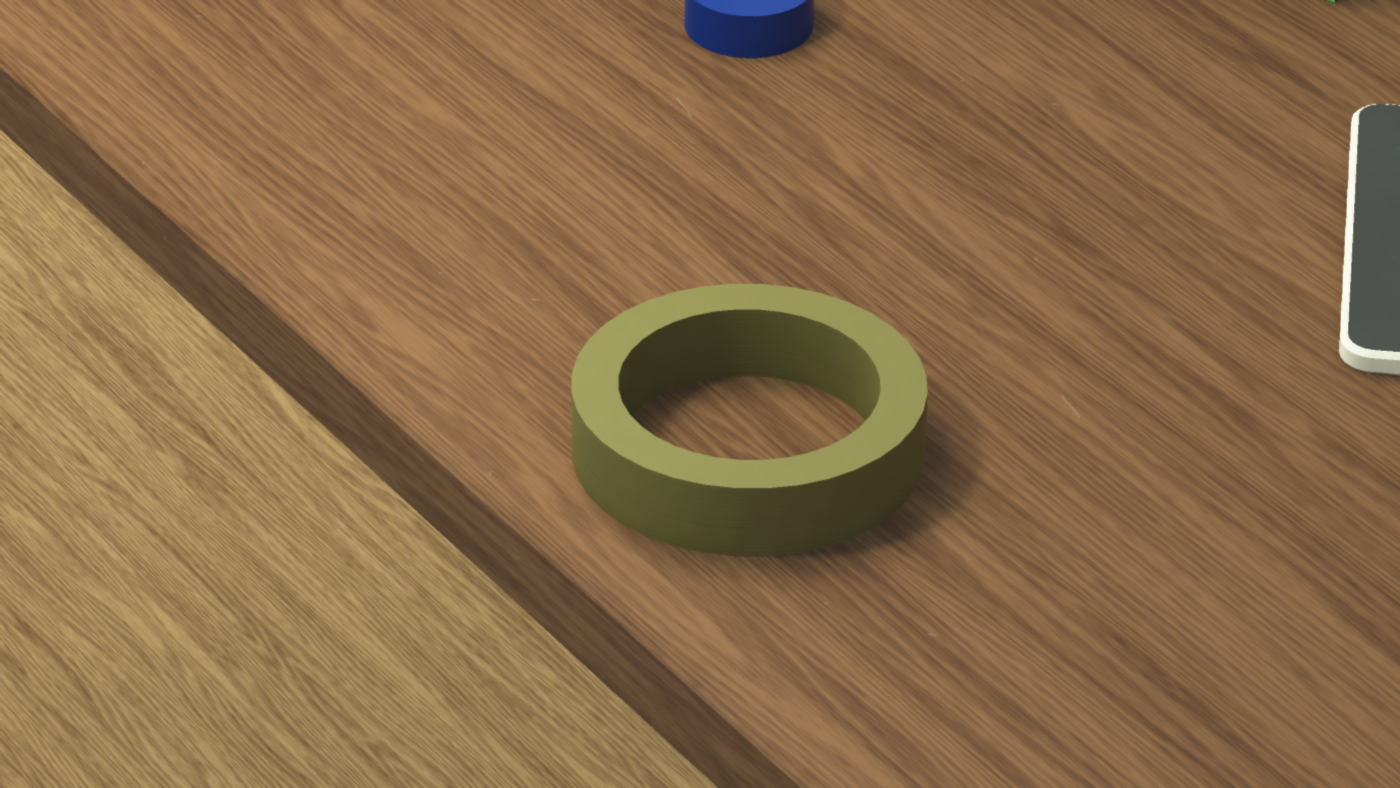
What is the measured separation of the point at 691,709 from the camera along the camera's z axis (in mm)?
1457

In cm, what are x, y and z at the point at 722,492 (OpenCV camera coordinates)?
(0.6, 2.8, 148.7)

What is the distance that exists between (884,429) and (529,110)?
235 mm

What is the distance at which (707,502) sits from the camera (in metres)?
1.49

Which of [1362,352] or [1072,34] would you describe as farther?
[1072,34]

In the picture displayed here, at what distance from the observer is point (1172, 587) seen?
149.0 cm

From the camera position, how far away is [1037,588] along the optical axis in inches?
58.61

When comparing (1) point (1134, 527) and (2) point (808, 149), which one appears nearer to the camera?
(1) point (1134, 527)

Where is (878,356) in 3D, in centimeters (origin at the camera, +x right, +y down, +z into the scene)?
(5.2, -1.1, 153.9)

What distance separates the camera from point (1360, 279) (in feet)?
5.26

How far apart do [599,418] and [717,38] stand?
9.54 inches

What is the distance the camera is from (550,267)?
5.311ft

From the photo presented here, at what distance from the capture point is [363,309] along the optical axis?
1.60 meters

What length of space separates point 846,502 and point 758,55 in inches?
10.36

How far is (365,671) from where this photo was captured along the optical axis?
295.5cm

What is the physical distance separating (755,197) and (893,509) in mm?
170

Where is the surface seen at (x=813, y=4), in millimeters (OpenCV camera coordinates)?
(37, -127, 1729)

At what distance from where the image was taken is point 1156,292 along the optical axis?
161.1 centimetres

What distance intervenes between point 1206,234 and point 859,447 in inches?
7.37

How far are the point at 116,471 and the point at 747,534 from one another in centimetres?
165.2
